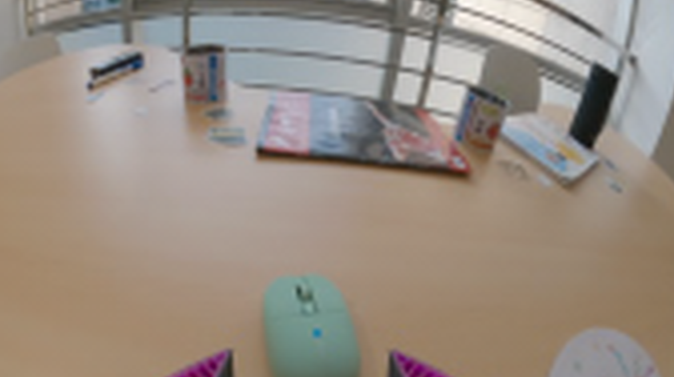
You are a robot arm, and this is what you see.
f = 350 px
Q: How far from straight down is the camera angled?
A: 54°
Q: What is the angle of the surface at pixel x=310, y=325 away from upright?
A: 84°
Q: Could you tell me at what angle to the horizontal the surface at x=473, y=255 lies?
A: 0°
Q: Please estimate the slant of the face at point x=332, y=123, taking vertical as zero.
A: 89°
